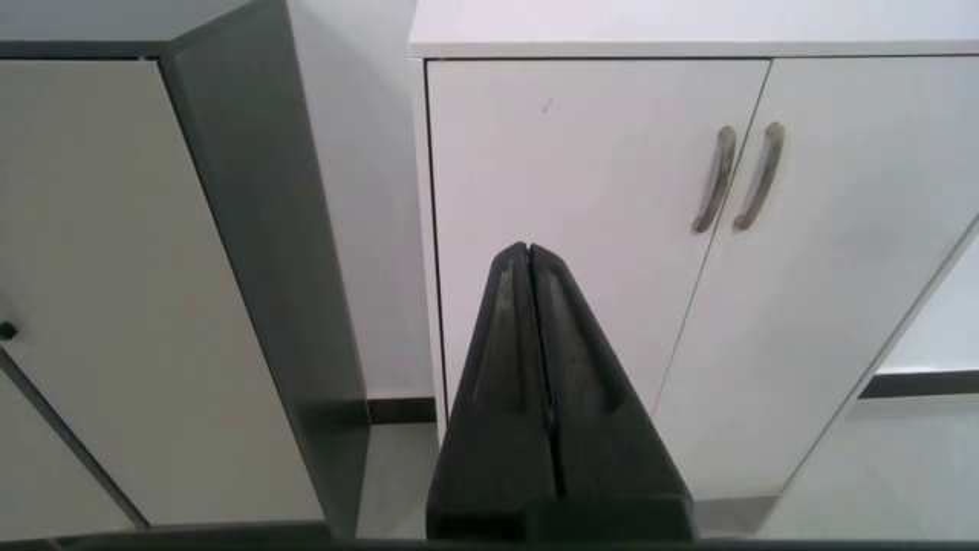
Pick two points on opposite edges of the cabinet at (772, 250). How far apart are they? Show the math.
Actual size ≈ 45.2 cm
Endpoints: (433, 250), (955, 250)
Size in pixels = 955 - 433 = 522 px
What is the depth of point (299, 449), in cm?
56.5
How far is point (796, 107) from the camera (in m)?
0.35
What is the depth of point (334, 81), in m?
0.57
